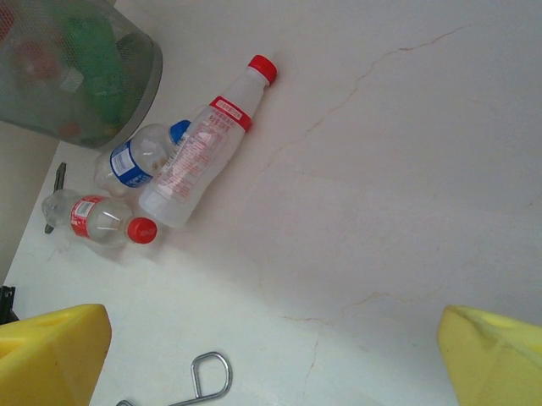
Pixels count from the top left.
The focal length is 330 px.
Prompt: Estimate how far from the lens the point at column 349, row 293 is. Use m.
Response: roughly 0.261 meters

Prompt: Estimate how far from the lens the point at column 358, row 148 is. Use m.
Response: roughly 0.289 meters

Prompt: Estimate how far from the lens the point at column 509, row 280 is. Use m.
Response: roughly 0.206 meters

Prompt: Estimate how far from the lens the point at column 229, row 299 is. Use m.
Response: roughly 0.325 meters

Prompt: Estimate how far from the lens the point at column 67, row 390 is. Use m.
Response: roughly 0.078 meters

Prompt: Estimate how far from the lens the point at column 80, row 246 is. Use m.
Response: roughly 0.519 meters

